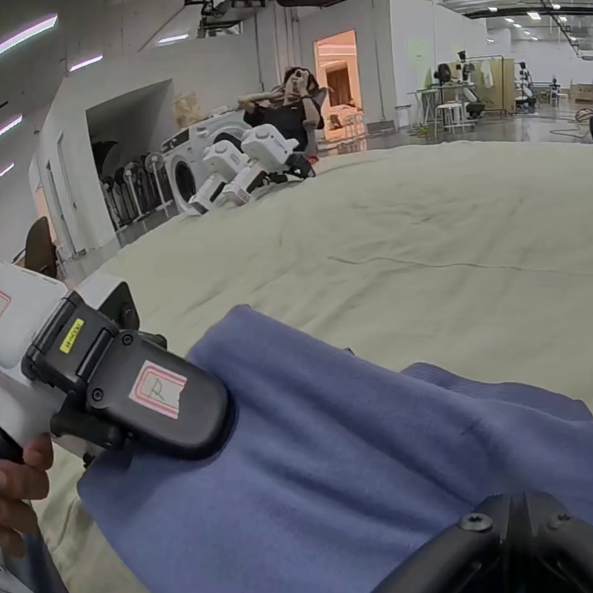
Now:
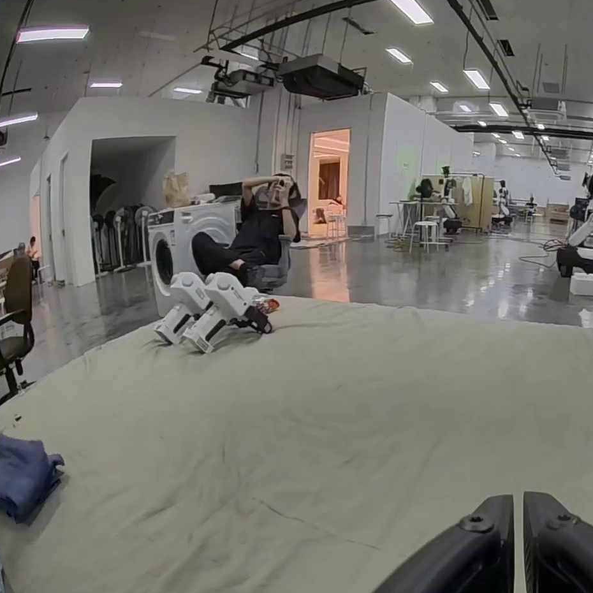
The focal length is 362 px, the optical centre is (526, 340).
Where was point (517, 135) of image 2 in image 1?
[533, 16]
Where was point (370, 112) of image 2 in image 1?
[373, 10]
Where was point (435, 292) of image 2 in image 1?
hidden
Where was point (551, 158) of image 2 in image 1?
[571, 38]
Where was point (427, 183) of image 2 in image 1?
[444, 68]
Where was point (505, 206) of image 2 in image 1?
[528, 88]
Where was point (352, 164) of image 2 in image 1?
[362, 64]
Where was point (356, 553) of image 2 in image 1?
[450, 273]
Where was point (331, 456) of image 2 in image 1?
[405, 220]
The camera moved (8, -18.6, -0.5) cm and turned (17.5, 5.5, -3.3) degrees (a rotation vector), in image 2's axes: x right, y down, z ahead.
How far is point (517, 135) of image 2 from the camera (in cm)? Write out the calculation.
Match in image 1: (533, 16)
Lens distortion: too large to triangulate
Estimated depth: about 637.3 cm
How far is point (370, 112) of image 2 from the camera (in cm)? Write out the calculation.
Match in image 1: (373, 10)
Lens distortion: too large to triangulate
Estimated depth: about 566.6 cm
